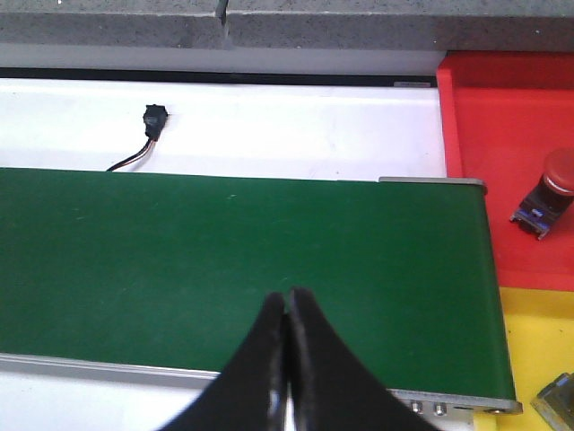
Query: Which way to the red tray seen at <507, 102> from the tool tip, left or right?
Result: right
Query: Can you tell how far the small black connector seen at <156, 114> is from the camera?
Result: 47cm
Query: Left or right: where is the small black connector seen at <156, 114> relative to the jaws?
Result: left
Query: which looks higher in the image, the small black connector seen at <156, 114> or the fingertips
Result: the small black connector seen at <156, 114>
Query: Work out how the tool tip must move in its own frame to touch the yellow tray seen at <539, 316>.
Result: 19cm right, 12cm down, 19cm forward
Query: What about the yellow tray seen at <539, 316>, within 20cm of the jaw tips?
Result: no
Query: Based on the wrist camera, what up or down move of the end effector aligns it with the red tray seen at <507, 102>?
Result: 1cm up
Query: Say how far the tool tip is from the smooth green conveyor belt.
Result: 23cm
